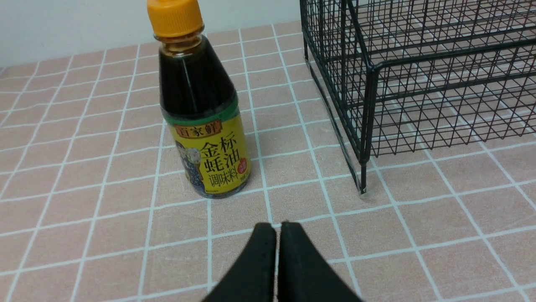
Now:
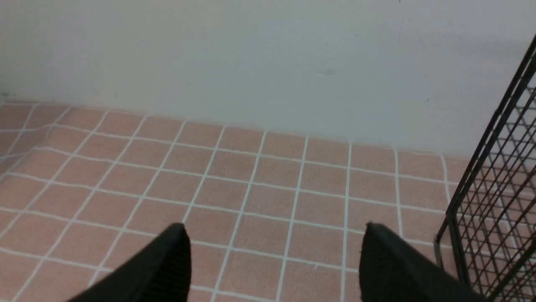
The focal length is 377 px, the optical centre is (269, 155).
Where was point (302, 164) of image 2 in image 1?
hidden
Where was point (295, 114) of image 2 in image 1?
hidden
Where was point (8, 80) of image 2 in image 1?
out of view
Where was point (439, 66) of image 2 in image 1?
out of view
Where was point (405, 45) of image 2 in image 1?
out of view
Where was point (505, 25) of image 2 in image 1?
out of view
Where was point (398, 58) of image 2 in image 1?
out of view
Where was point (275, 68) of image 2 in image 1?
out of view
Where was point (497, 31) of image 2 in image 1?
out of view
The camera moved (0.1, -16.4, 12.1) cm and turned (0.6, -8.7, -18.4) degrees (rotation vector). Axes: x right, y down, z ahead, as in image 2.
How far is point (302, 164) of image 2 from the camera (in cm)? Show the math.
In image 1: hidden, so can't triangulate
Depth: about 49.4 cm
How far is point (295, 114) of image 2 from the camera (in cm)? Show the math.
In image 1: hidden, so can't triangulate
Depth: about 51.5 cm
